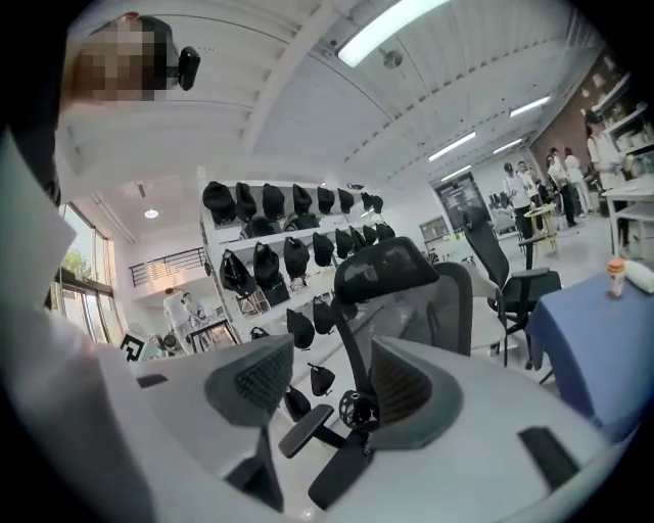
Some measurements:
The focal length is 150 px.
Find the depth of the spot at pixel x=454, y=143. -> 227.5 cm, roughly.
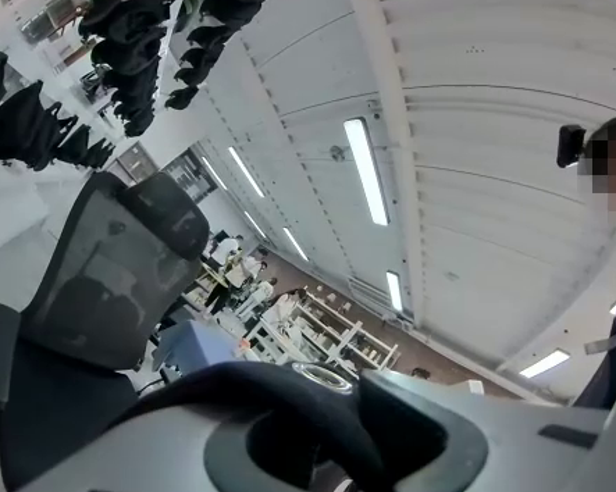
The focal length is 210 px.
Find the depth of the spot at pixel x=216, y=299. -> 397.4 cm, roughly.
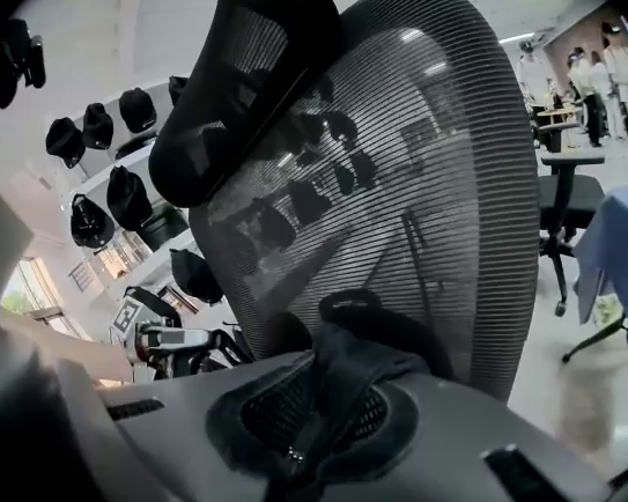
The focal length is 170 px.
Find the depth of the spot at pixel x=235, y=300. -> 32.6 cm, roughly.
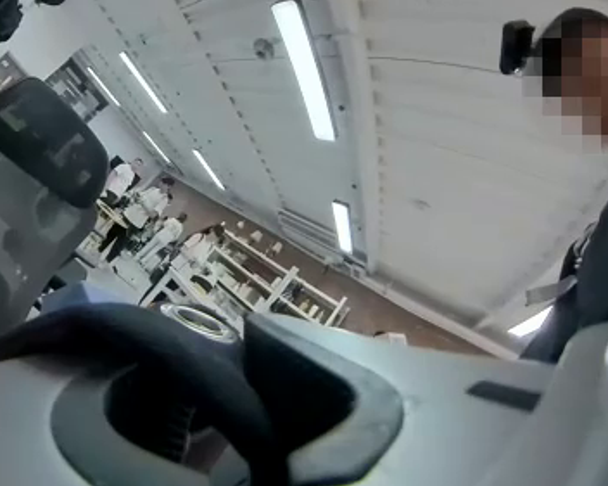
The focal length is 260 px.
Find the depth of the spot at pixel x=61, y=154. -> 40.3 cm, roughly.
